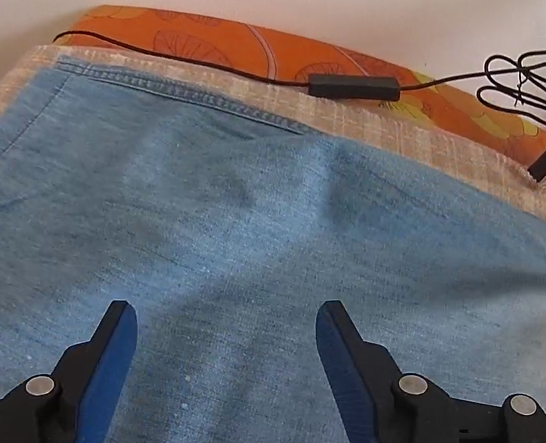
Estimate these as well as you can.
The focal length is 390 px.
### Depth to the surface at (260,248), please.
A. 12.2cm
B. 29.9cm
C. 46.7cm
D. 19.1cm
D.

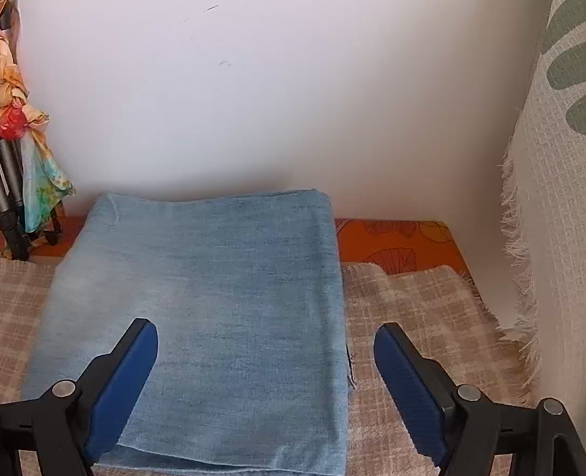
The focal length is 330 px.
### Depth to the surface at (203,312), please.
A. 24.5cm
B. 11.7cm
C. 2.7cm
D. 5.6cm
A.

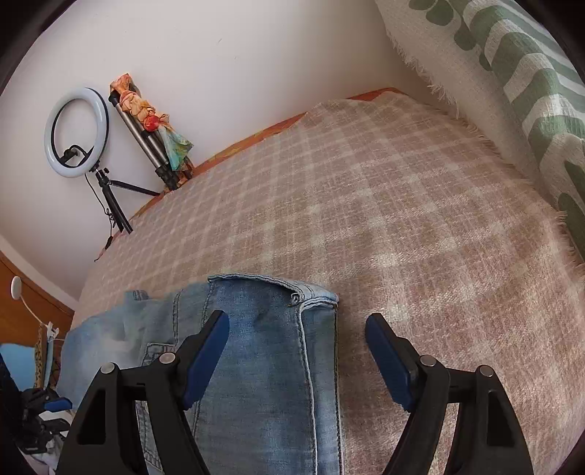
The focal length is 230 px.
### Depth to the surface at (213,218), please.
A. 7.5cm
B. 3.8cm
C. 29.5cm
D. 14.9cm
C.

